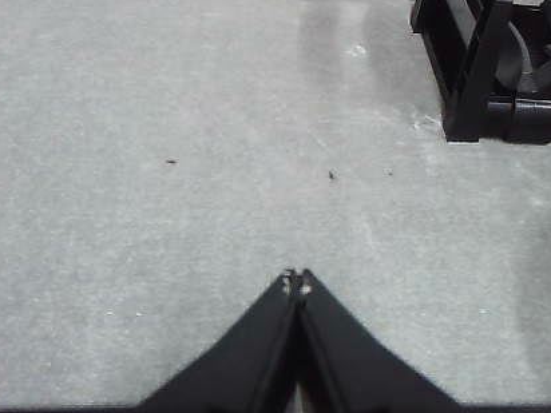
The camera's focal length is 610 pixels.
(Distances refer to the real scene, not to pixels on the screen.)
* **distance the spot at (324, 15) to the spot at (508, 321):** 9.1 inches
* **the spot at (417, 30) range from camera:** 14.7 inches
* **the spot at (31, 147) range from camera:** 10.9 inches
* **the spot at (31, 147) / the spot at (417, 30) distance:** 9.3 inches
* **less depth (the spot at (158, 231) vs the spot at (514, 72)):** The spot at (158, 231)
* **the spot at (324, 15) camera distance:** 15.0 inches
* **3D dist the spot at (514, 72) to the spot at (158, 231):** 7.6 inches
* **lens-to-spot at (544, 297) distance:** 9.4 inches
